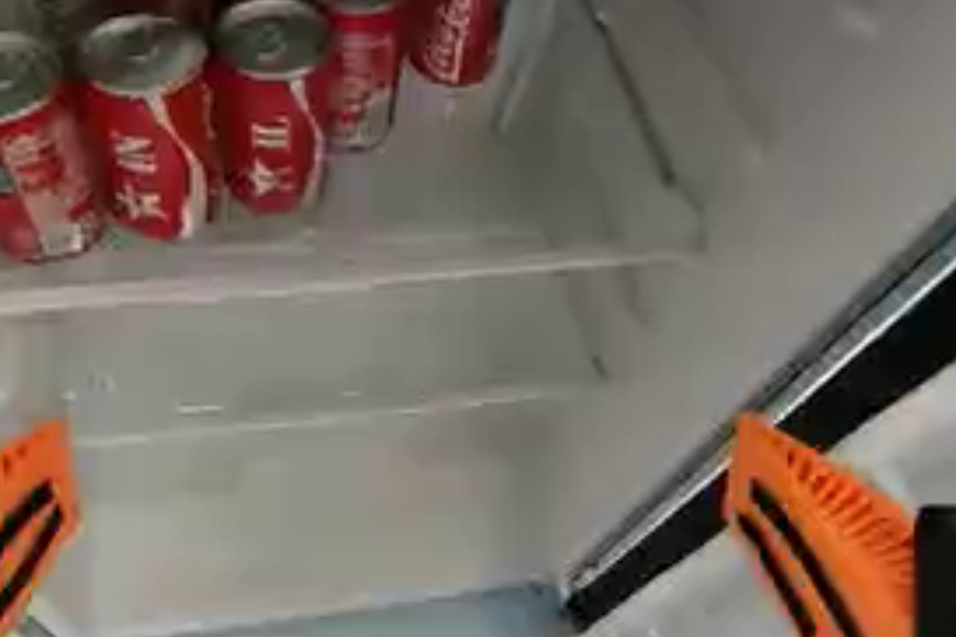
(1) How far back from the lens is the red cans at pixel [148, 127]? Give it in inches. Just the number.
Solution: 14.5
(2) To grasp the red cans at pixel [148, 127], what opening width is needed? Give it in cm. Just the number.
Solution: 5.1
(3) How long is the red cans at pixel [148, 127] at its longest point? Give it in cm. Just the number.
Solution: 10.9
